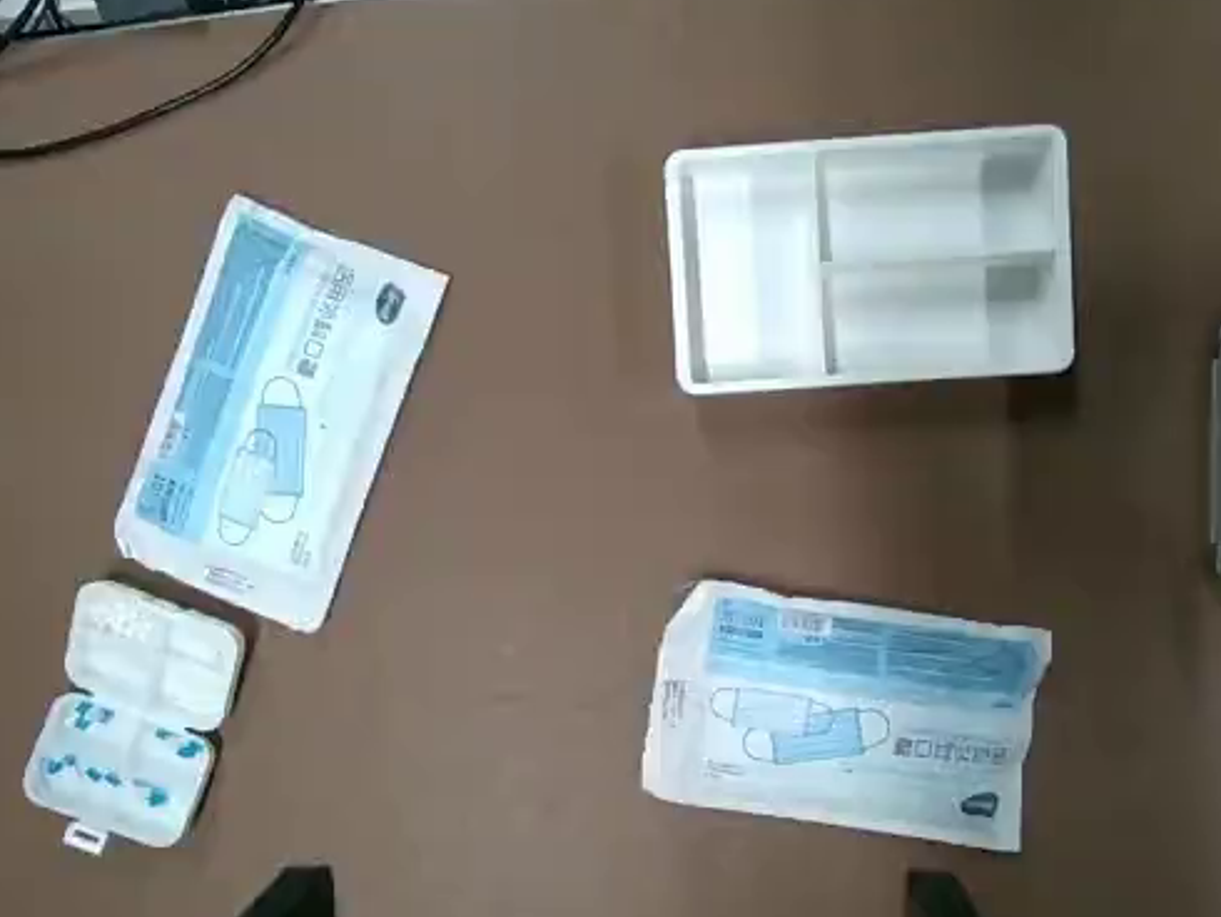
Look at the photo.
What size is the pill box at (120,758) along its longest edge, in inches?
6.9in.
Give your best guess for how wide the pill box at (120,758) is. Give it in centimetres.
11.2cm.
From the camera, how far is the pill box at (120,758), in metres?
0.629m.
